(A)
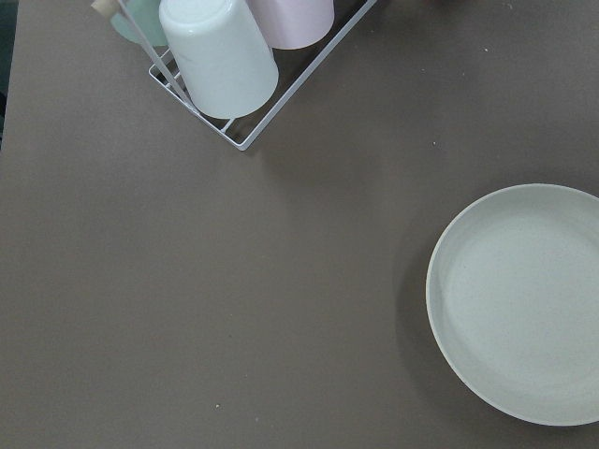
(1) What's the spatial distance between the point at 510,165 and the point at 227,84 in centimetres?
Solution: 27.4
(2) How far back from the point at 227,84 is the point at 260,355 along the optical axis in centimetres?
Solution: 7.9
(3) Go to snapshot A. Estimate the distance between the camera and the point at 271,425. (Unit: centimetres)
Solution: 39.0
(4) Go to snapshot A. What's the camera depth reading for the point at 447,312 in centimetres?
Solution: 39.0
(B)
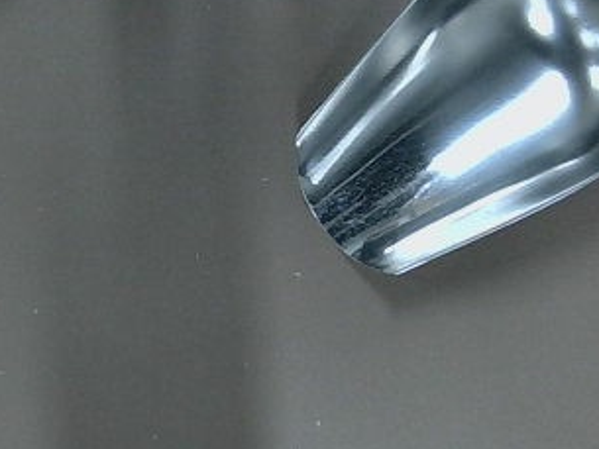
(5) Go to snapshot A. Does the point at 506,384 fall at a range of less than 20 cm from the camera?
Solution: No
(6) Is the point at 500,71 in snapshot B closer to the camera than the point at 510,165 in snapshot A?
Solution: Yes
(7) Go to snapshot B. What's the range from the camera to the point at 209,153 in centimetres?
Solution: 39.5
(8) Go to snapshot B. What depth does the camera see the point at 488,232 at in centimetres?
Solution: 36.1
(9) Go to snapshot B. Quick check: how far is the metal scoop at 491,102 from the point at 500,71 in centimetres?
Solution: 1.2
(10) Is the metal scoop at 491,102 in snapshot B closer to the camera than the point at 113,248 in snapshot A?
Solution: Yes
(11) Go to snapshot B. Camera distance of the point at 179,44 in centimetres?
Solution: 39.8
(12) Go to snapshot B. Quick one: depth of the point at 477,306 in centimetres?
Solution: 38.3
